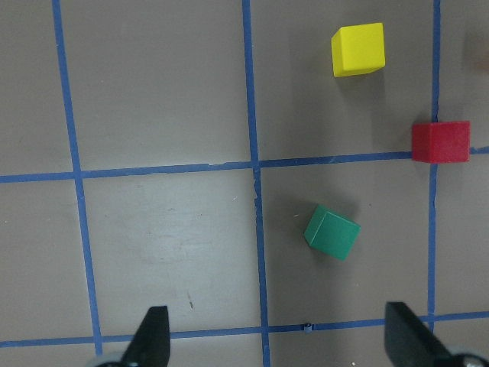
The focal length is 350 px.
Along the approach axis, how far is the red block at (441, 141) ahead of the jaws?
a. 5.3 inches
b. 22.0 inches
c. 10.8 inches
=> c
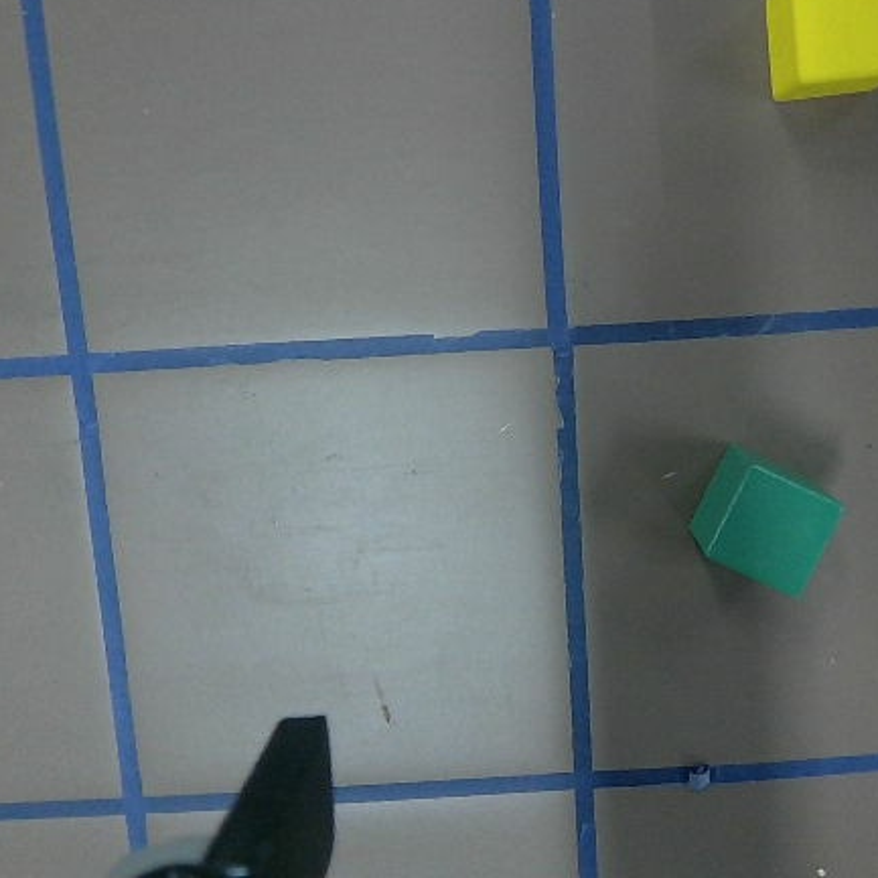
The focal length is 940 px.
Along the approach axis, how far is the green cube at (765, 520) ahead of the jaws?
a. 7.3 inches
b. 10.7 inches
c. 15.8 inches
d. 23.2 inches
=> b
